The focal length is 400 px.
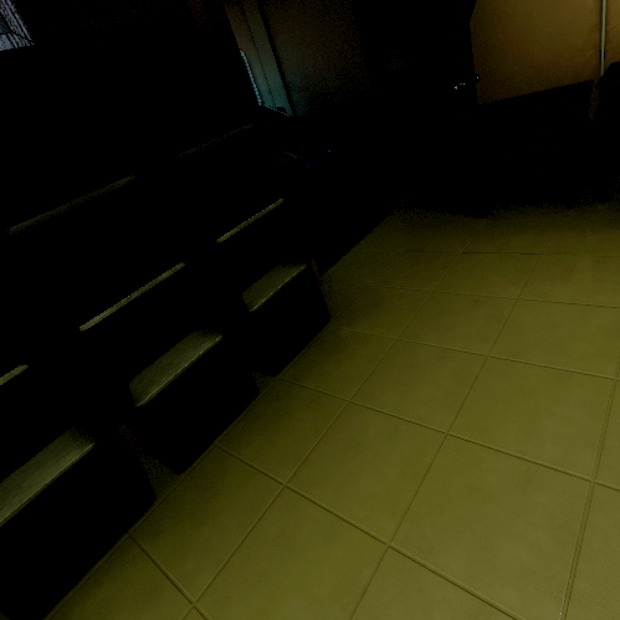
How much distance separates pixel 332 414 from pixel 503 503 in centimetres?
82

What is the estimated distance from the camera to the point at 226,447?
6.52 ft

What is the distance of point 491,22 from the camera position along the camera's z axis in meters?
2.98

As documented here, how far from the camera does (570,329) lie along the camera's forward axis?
1888 millimetres

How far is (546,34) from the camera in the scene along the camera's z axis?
2828mm

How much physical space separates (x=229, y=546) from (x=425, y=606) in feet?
2.44

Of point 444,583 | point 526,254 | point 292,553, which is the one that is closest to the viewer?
point 444,583

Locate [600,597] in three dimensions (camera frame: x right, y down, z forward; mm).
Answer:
(782, 768, 1074)

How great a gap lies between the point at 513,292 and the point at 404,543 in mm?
1531

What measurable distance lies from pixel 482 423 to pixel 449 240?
1.77m

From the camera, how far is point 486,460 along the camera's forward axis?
149cm

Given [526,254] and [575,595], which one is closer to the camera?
[575,595]

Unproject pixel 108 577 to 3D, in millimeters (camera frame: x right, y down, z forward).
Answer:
(-793, 1054, 1613)

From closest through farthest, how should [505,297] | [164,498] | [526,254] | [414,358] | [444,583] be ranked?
[444,583] → [164,498] → [414,358] → [505,297] → [526,254]

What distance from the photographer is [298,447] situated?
1836 millimetres

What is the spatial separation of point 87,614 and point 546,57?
13.8 ft

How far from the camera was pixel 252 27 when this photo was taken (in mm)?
6114

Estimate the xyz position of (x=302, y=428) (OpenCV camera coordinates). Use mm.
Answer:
(-33, 566, 1930)

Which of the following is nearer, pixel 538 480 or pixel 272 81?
pixel 538 480

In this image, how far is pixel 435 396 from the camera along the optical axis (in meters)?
1.82

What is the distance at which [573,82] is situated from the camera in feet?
9.50

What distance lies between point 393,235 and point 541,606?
2779 mm

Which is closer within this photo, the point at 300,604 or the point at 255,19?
the point at 300,604
